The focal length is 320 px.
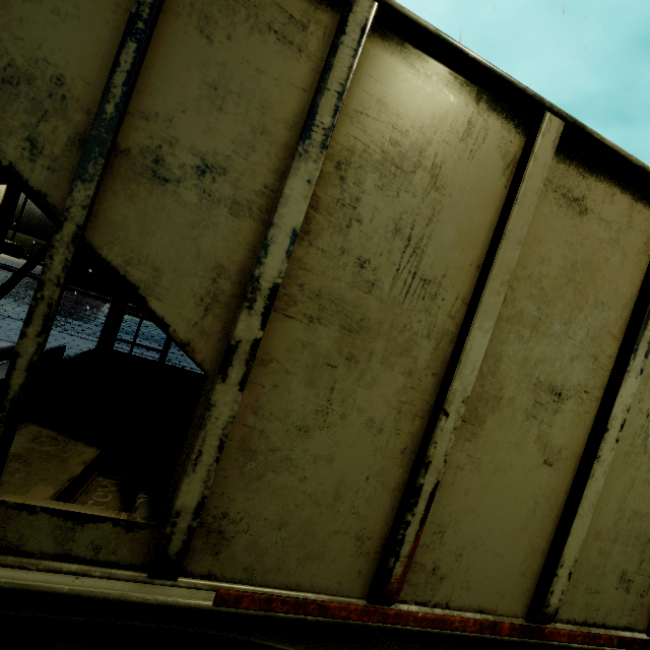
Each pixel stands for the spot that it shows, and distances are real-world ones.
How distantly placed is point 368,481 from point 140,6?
2.37m

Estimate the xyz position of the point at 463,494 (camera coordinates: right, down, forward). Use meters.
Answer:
(0.81, 0.99, 1.90)

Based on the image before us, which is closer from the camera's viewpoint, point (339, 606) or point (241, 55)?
point (241, 55)

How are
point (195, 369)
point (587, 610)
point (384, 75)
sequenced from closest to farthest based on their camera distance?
point (384, 75) → point (587, 610) → point (195, 369)

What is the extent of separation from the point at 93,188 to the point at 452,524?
247cm

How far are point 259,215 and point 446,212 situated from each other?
98 centimetres

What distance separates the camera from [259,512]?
162 centimetres

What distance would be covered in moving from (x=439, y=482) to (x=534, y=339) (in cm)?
100

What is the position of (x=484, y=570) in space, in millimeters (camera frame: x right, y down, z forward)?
(977, 1498, 1984)

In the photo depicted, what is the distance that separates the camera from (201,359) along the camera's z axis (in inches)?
59.1

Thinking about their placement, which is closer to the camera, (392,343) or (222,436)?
(222,436)

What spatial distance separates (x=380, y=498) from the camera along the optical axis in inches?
69.9

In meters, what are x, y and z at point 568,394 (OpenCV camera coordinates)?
(1.51, 0.43, 2.02)

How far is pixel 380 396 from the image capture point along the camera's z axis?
67.9 inches

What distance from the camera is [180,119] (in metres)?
1.40

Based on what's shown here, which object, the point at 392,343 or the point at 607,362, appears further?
the point at 607,362

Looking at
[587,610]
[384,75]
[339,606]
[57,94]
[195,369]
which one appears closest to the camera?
[57,94]

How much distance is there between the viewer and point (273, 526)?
1.65 meters

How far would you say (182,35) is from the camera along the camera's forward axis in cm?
138

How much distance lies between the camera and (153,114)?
1.38m

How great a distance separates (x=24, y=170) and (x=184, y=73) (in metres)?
0.75

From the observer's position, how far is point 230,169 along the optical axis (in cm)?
146

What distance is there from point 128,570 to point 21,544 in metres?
0.45
